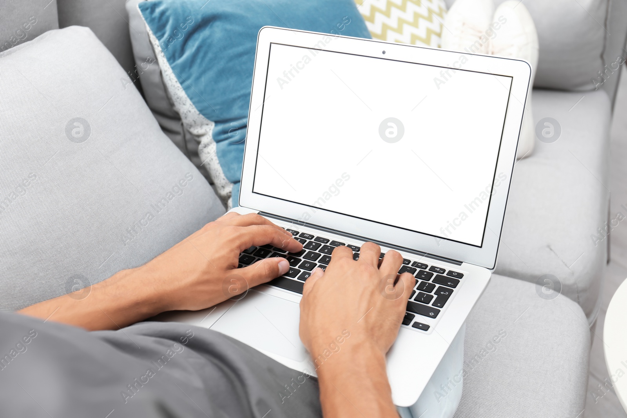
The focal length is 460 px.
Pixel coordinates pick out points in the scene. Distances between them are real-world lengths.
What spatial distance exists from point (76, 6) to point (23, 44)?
25 cm

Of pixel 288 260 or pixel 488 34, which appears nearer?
pixel 288 260

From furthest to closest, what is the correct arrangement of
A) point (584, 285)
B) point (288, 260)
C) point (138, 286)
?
point (584, 285)
point (288, 260)
point (138, 286)

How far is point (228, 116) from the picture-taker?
981 millimetres

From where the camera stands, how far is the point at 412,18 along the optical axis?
4.05 feet

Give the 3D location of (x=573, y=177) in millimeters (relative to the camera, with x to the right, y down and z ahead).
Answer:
(651, -79, 1146)

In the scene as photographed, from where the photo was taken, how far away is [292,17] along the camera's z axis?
1.00 meters

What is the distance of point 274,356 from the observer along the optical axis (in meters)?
0.58

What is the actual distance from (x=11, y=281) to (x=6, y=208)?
0.31 ft

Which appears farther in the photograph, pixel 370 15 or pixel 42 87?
pixel 370 15

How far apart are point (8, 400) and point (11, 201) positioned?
0.42 metres

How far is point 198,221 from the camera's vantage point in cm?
85

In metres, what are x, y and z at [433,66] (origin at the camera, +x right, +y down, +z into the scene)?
(0.18, -0.22, 0.70)

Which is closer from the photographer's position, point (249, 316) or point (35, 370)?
point (35, 370)

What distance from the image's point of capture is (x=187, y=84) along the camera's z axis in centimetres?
96

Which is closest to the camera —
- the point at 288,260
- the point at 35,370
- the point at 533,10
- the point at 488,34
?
the point at 35,370

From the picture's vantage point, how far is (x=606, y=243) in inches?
46.6

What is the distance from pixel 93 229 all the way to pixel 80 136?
0.15 metres

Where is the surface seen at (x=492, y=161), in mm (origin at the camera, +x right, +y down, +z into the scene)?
(262, -70, 669)

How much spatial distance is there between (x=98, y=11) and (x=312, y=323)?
0.87m

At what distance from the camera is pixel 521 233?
102 centimetres

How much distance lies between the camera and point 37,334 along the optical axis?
29 centimetres

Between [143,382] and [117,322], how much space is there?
1.02 feet
